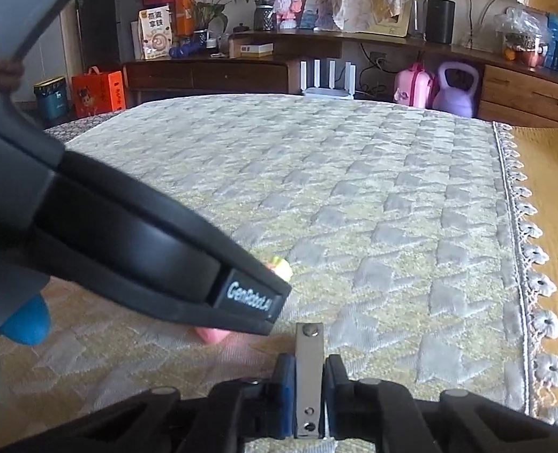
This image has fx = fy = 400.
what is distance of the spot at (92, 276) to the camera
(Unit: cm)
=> 6.4
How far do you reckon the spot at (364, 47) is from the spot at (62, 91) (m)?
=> 2.152
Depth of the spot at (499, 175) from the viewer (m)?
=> 0.336
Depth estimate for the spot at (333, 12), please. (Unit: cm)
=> 166.9
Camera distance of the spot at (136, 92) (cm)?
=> 228.8
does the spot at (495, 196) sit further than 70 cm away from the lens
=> no
